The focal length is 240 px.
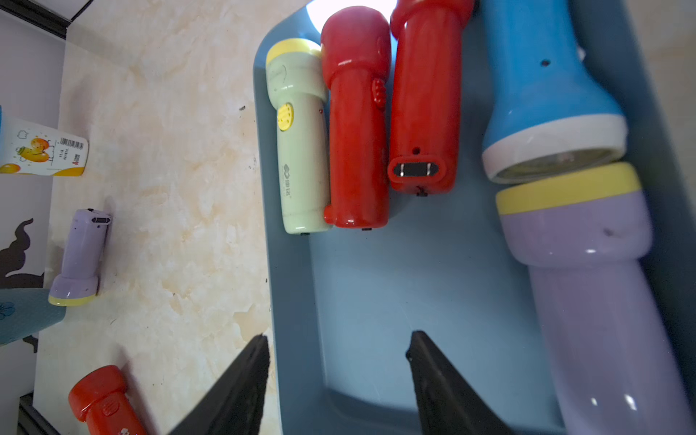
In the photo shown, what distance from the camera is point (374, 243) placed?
0.176 metres

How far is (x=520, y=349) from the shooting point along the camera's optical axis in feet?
0.440

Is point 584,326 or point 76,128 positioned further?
point 76,128

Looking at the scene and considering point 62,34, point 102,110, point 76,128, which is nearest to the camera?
point 102,110

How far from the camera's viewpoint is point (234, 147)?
0.833ft

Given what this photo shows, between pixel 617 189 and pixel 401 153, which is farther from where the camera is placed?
pixel 401 153

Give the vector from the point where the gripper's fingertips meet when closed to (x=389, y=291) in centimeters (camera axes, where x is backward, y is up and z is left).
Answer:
(-7.4, -0.2, -3.4)

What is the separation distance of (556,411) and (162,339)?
0.356m

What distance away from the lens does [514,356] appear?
0.442 ft

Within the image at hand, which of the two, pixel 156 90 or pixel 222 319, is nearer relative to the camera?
pixel 222 319

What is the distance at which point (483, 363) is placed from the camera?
141 millimetres

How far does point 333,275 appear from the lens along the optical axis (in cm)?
18.9

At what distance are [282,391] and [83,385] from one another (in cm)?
30.1

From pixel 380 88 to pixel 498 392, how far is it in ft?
0.582

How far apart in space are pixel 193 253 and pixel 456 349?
0.869 feet

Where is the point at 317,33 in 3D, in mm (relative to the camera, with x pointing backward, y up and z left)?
(-179, 121, 16)

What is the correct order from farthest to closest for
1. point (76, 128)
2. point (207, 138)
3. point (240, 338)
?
point (76, 128) > point (207, 138) > point (240, 338)

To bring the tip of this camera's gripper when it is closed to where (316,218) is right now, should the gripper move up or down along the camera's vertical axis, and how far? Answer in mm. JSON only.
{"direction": "up", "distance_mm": 45}

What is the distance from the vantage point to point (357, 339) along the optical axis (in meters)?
0.176

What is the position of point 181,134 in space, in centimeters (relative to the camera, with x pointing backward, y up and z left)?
(-30.0, 8.6, 19.5)

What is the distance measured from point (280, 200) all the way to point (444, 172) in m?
0.115

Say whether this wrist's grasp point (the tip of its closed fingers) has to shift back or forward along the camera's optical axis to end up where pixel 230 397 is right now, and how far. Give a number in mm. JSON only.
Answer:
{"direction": "back", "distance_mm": 30}

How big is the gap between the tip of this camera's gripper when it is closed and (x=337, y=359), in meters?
0.102

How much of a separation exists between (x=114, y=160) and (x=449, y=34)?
0.476m

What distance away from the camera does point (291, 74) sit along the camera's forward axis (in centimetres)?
16.6

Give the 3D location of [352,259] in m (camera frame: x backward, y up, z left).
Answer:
(-0.183, -0.034, -0.010)

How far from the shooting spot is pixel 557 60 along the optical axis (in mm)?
103
